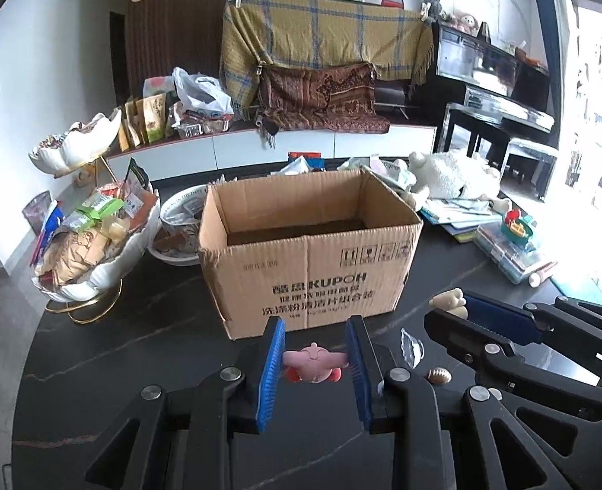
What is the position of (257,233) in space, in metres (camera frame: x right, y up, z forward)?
(-0.061, 0.016, 0.377)

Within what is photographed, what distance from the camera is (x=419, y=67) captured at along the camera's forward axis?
1.288 m

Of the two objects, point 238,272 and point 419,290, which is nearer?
point 238,272

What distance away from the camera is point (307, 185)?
0.369 metres

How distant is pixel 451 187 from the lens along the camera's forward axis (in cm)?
51.6

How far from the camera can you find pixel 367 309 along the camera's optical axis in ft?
1.112

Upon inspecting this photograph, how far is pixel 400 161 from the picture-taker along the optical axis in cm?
65.4

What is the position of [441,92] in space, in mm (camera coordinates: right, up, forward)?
(846, 952, 1282)

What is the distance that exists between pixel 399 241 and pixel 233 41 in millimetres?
1458

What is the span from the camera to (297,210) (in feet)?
1.241

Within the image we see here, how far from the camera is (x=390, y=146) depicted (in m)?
1.435

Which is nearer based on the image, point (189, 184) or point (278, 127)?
point (278, 127)

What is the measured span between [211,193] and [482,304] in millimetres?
328

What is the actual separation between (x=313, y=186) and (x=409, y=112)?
156.9 centimetres

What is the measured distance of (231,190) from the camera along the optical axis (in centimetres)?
35.2

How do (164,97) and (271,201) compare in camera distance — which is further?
(164,97)

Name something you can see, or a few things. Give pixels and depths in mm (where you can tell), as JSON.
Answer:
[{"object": "open cardboard box", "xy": [310, 253], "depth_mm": 258}, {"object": "dark worktop", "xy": [119, 344], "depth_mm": 314}, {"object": "tiny football-shaped toy", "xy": [438, 374]}]

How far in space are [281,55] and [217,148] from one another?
643 millimetres
